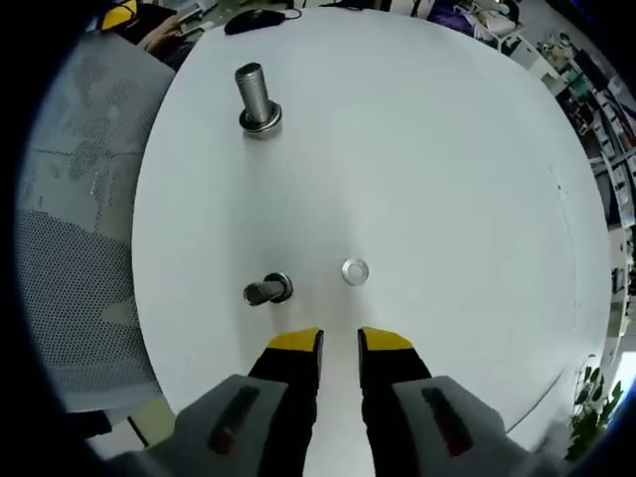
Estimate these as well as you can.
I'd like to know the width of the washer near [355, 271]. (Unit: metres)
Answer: approx. 0.019m
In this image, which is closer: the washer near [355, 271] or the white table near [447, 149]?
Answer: the washer
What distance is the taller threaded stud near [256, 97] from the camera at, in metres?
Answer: approx. 0.119m
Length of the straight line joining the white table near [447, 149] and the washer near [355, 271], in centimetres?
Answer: approx. 15.0cm
